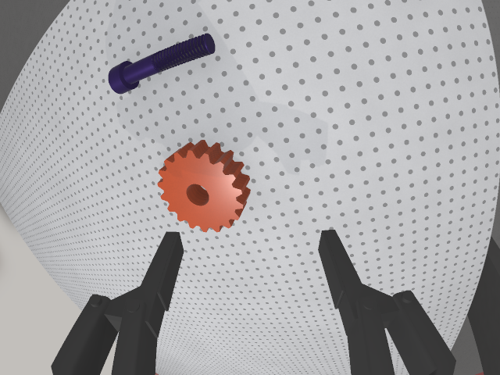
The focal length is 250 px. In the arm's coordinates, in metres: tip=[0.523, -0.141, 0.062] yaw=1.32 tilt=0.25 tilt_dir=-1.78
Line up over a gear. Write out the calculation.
Gear: pixel (211, 176)
Where the gripper would land: (272, 182)
Gap right in the image ≈ -0.032 m
Gap up in the image ≈ 0.009 m
Image right, in the arm's axes = (cos(yaw), sin(yaw)) = (cos(1.32), sin(1.32)) = (0.248, 0.969)
Image up, in the arm's axes = (-sin(yaw), cos(yaw)) = (-0.969, 0.248)
Move = gap right * image right + gap up * image up = -0.032 * (0.248, 0.969) + 0.009 * (-0.969, 0.248) = (-0.017, -0.029) m
Goal = tip + move = (0.523, -0.141) + (-0.017, -0.029) = (0.506, -0.170) m
Distance to move = sqrt((-0.017)^2 + (-0.029)^2) = 0.034 m
Lined up before the move (within 0.02 m)? 0.034 >= 0.02, so no
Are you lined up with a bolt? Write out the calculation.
Bolt: pixel (158, 62)
Where the gripper would land: (272, 182)
Gap right in the image ≈ -0.060 m
Gap up in the image ≈ 0.073 m
Image right, in the arm's axes = (cos(yaw), sin(yaw)) = (cos(1.32), sin(1.32)) = (0.248, 0.969)
Image up, in the arm's axes = (-sin(yaw), cos(yaw)) = (-0.969, 0.248)
Move = gap right * image right + gap up * image up = -0.060 * (0.248, 0.969) + 0.073 * (-0.969, 0.248) = (-0.086, -0.040) m
Goal = tip + move = (0.523, -0.141) + (-0.086, -0.040) = (0.437, -0.181) m
Distance to move = sqrt((-0.086)^2 + (-0.040)^2) = 0.095 m
Lined up (within 0.02 m)? 0.095 >= 0.02, so no
